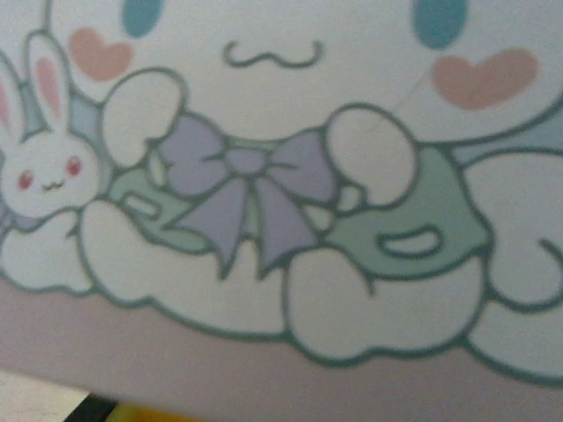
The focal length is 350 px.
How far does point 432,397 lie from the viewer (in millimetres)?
37
